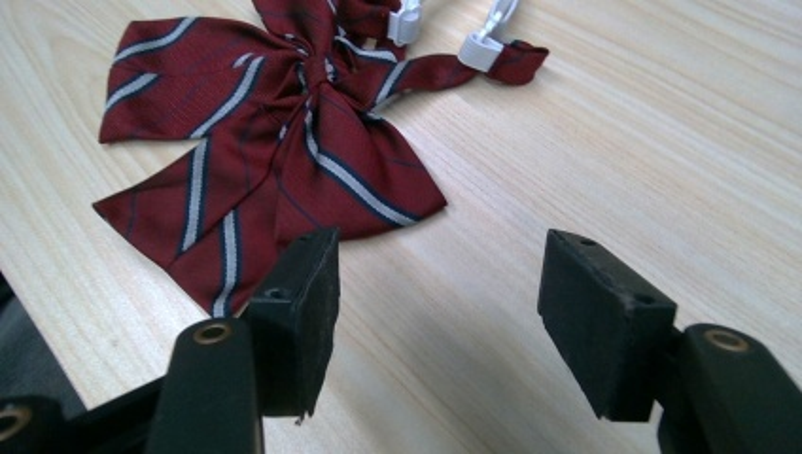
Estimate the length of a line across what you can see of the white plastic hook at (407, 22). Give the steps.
Actual size ≈ 1.2 cm
Edge pixels: (388, 22), (420, 22)
Size in the image = 420 - 388 = 32 px
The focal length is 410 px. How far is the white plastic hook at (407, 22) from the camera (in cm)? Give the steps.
Depth = focal length · actual size / size in the image = 410 · 1.2 / 32 = 15.4 cm
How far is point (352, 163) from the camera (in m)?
0.136
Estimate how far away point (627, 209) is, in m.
0.139
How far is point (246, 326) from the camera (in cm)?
6.5
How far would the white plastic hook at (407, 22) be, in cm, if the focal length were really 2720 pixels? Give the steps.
Depth = focal length · actual size / size in the image = 2720 · 1.2 / 32 = 102.0 cm
